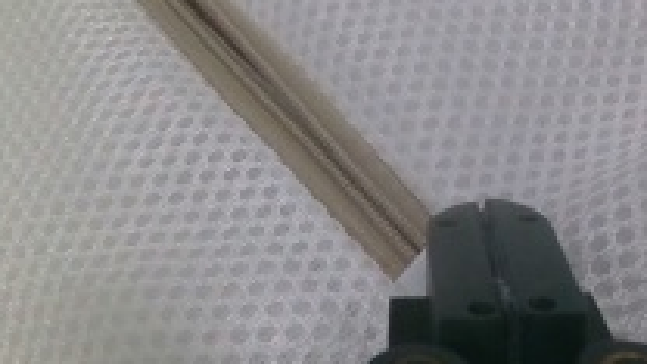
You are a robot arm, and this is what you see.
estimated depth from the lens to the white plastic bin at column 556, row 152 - white plastic bin not found
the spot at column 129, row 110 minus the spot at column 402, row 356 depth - 6.5 centimeters
